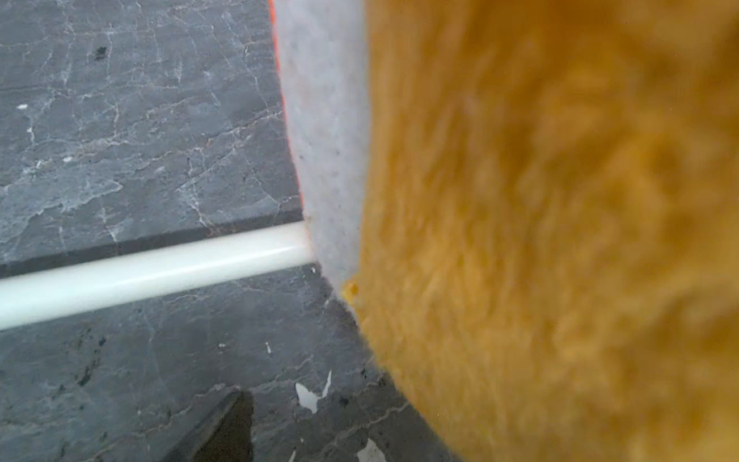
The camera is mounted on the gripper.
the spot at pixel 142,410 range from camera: 12 centimetres
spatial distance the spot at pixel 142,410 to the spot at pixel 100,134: 11 centimetres
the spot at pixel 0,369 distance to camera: 13 centimetres
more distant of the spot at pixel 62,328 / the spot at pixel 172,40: the spot at pixel 172,40
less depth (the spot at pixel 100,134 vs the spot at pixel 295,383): the spot at pixel 295,383
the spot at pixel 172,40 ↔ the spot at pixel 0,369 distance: 14 centimetres
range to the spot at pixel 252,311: 13 centimetres
